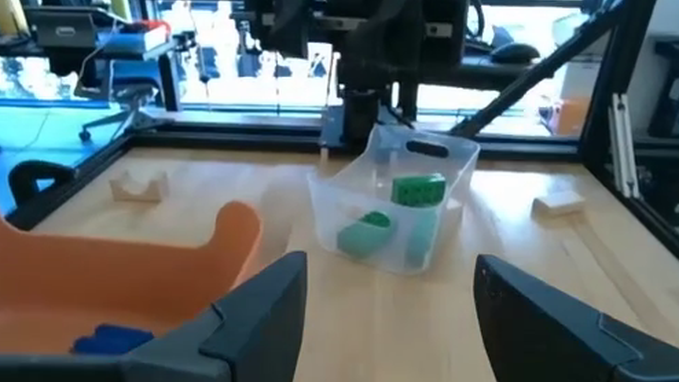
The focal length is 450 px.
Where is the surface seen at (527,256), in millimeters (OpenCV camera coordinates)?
(204, 71, 475)

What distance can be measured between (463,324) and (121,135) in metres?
0.60

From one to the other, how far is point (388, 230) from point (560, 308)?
0.35 meters

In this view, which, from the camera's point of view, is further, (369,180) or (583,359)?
(369,180)

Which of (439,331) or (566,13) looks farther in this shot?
(566,13)

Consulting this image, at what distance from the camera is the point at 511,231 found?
51.7cm

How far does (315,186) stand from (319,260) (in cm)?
7.9

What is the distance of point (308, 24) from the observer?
0.43 meters

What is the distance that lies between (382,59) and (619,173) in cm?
43.4

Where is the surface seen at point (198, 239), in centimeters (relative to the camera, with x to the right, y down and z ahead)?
(-15.5, 5.4, 49.3)

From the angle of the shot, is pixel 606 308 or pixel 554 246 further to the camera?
pixel 554 246

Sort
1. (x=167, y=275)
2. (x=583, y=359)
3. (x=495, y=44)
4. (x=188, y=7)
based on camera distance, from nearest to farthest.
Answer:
(x=583, y=359), (x=167, y=275), (x=495, y=44), (x=188, y=7)

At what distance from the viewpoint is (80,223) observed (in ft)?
1.70

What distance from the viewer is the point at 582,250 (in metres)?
0.48

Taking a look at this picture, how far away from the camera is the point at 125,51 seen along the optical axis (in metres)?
1.89

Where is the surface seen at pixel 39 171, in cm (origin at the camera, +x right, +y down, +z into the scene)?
(-38.1, -2.5, 57.0)

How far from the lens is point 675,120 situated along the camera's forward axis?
3.01 metres

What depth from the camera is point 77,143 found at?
2910 millimetres

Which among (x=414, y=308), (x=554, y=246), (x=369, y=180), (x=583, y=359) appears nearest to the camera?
(x=583, y=359)

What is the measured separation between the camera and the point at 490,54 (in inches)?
42.90

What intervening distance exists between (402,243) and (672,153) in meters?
0.54

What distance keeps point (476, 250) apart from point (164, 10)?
3.28m

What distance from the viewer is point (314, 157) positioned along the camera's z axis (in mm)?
696
